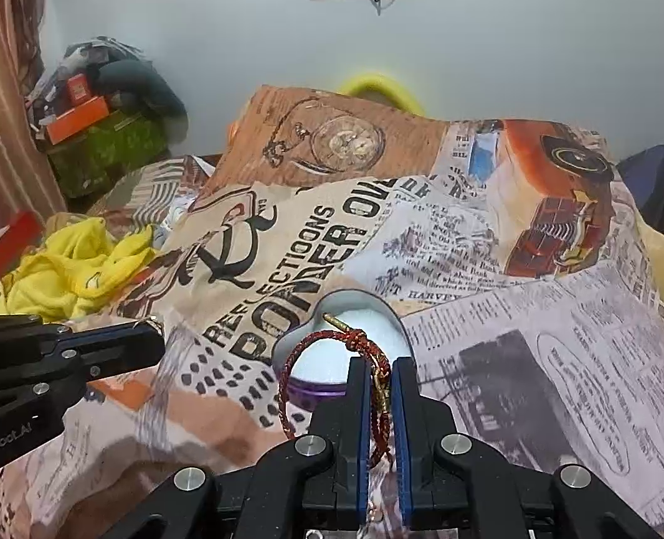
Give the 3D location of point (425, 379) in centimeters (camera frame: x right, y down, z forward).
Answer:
(6.7, 8.0, 26.6)

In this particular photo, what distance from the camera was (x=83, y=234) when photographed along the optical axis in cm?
62.2

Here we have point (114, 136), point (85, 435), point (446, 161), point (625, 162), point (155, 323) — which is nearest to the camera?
point (85, 435)

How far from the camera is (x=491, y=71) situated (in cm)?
117.3

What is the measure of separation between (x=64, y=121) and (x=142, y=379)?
1485 millimetres

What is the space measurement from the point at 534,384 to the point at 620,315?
0.416ft

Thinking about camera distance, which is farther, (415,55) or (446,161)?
(415,55)

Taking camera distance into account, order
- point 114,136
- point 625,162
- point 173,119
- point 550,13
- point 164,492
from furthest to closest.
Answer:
point 173,119 > point 114,136 > point 625,162 > point 550,13 > point 164,492

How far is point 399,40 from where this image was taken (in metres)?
1.21

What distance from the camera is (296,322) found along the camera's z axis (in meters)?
0.33

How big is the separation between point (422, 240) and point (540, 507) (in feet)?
1.08

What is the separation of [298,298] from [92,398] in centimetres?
19.4

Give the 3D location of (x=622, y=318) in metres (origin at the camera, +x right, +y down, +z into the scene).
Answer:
(0.256, 0.043, 0.268)

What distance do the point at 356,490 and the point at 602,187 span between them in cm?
63.9

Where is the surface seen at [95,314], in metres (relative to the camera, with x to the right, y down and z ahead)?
(-0.391, 0.070, 0.543)

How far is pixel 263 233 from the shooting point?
0.41 meters

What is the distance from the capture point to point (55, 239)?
594mm

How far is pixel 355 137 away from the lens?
0.65m

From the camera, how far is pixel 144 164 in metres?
1.60

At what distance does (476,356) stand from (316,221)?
23.2cm

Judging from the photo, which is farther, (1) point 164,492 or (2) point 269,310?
(2) point 269,310

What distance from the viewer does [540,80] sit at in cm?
112.9

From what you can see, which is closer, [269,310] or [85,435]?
[85,435]
